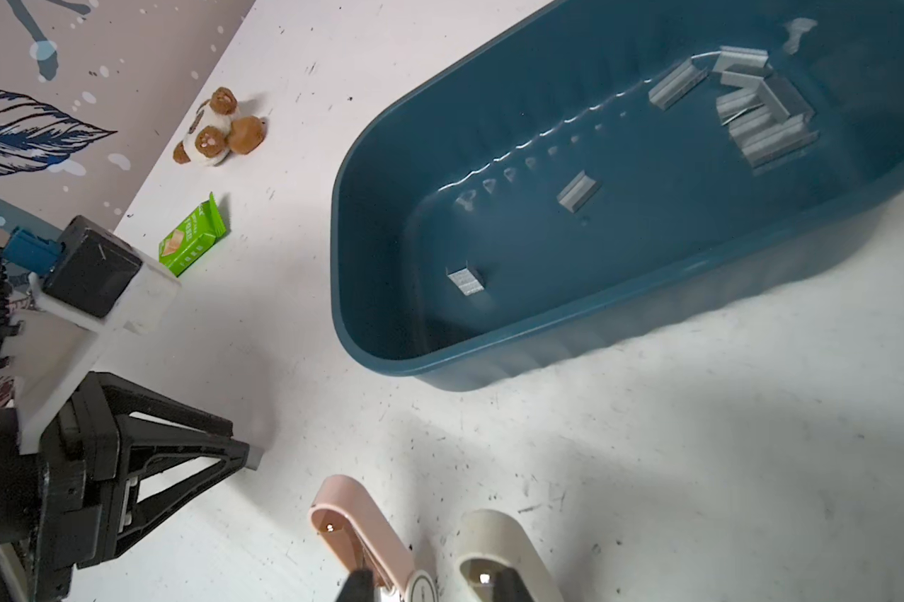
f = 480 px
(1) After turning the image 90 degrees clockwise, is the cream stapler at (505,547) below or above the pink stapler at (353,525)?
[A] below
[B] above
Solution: A
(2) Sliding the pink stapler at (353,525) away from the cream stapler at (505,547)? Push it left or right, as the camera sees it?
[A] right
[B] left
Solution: B
